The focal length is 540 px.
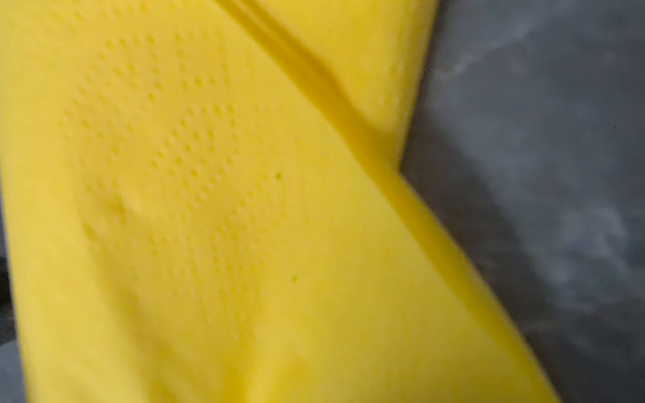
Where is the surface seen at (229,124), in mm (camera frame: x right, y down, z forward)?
(-11, -9, 64)

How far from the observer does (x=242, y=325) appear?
0.075 meters

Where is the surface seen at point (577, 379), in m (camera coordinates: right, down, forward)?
(0.028, 0.019, 0.065)

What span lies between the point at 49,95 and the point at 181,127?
1.8 cm

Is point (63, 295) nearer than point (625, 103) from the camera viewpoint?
No

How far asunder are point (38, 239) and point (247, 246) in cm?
3.2

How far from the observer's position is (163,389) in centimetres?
8.1

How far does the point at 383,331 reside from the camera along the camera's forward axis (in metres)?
0.067

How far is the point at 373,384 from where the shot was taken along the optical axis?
69 millimetres

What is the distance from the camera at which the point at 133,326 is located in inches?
3.04

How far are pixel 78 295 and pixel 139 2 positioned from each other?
41 mm

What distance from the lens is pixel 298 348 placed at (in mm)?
73

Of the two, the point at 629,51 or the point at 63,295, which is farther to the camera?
the point at 63,295

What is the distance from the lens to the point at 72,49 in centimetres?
6.3

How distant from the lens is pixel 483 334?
0.206ft

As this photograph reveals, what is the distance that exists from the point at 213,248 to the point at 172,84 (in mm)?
21

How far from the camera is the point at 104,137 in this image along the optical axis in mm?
67

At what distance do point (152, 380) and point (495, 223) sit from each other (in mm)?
54

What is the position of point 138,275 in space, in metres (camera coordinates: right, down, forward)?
(-0.026, 0.010, 0.074)

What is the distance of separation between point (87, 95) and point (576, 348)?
64 mm
